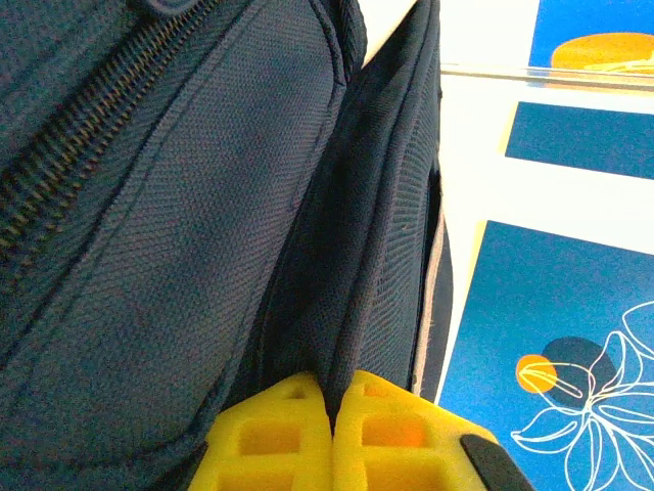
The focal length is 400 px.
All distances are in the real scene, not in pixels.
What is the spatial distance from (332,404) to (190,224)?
42 mm

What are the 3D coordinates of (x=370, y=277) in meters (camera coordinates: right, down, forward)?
(0.009, 0.007, 0.084)

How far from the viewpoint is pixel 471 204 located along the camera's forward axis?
27.79 inches

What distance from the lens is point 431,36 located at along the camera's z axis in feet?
0.366

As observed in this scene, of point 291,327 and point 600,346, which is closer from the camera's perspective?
point 291,327

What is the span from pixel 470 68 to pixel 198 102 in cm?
73.2

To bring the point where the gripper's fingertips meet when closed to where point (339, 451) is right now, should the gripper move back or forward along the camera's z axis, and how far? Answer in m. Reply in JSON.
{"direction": "back", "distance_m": 0.033}

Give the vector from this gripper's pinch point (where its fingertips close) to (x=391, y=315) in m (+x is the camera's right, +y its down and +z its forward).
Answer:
(0.014, -0.017, 0.007)

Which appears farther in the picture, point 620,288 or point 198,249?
point 620,288

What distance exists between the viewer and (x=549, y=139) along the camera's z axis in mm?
668

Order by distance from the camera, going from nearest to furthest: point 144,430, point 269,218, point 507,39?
point 144,430 < point 269,218 < point 507,39

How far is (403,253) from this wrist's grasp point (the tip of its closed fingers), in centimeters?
3.8

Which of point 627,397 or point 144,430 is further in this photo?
point 627,397

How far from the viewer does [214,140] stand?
0.073m

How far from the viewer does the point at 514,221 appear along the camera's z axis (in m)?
0.680

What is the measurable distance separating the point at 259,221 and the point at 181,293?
0.022 metres

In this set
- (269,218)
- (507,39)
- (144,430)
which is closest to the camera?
(144,430)

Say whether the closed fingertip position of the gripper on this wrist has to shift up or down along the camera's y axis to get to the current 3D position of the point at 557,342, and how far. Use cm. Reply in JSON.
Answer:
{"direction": "down", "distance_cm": 12.6}

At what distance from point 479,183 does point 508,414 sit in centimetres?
39.4

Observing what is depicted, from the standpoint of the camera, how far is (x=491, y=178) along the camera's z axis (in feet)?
2.286

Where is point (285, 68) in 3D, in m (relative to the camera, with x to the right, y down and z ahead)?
(-0.009, -0.038, 0.087)

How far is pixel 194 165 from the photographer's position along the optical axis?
0.069m

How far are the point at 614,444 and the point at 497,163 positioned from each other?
1.566 ft

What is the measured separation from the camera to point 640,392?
60.2 cm

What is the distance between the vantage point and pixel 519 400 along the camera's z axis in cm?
65.9

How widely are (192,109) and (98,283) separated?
0.032 metres

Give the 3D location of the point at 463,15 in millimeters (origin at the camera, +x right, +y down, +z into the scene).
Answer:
(188, -315, 552)
